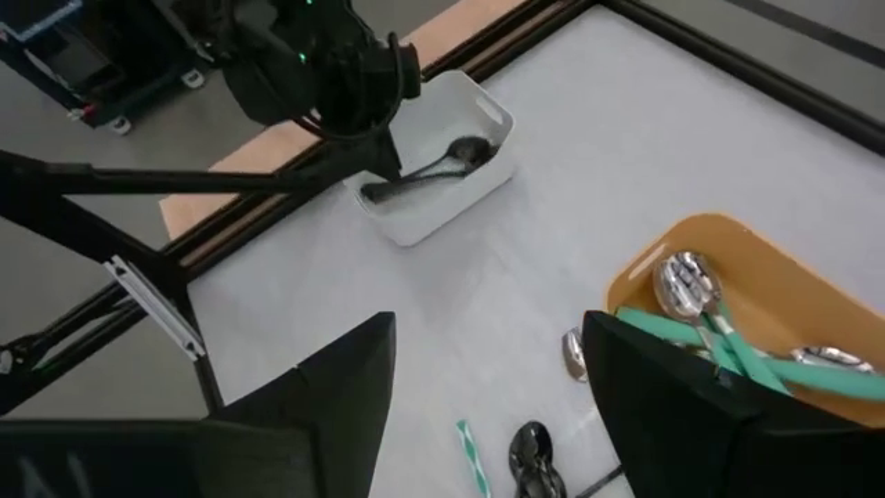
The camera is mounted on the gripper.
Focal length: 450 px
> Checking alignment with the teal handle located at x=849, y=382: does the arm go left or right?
right
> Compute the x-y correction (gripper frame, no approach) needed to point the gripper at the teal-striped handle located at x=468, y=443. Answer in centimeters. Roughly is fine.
right 1 cm / down 26 cm
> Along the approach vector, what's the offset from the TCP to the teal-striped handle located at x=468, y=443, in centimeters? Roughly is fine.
23 cm
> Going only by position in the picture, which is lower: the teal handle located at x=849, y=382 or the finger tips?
the teal handle located at x=849, y=382
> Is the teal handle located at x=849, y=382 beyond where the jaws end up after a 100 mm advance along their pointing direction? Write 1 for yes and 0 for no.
1
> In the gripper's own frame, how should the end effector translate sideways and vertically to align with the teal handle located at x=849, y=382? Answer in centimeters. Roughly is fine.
right 29 cm / down 15 cm
